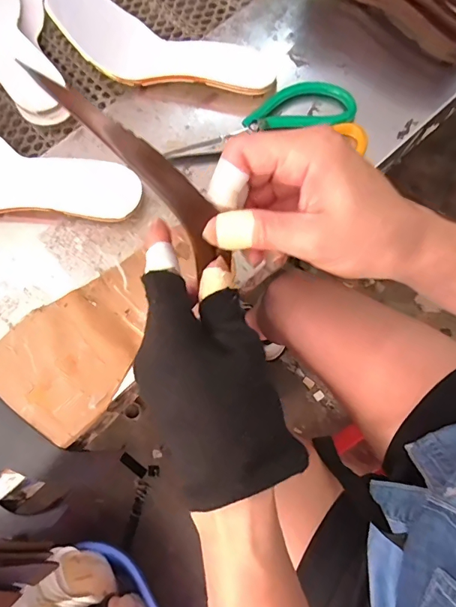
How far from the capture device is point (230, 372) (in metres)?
0.198

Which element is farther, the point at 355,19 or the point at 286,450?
the point at 355,19

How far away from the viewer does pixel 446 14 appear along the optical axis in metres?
0.379

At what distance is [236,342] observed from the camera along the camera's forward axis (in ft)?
0.676

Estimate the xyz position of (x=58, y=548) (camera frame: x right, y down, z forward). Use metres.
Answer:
(-0.301, 0.435, 0.743)

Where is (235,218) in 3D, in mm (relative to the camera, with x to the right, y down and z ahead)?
(4, -43, 211)

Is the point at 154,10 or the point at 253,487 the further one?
the point at 154,10

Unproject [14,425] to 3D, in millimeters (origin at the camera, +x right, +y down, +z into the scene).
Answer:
(-169, 97, 332)

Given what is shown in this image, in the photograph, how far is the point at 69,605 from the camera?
731mm

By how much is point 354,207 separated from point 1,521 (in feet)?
1.103

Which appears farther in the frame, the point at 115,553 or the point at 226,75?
the point at 115,553

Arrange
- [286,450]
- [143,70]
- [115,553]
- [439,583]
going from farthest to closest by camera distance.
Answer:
[115,553], [143,70], [439,583], [286,450]

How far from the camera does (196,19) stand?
1.570 feet

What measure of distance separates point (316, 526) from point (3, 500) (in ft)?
0.922

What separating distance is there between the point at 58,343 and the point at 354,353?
31.9 cm

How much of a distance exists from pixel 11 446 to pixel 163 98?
349mm

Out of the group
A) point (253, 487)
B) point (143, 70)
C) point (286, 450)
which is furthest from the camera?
point (143, 70)

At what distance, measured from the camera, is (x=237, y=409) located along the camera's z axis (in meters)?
0.192

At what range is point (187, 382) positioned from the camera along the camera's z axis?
0.197 meters

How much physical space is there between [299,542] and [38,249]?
365mm

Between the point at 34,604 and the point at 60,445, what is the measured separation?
57.9 centimetres

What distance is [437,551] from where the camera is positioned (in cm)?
24.8

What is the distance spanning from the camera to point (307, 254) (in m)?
0.207
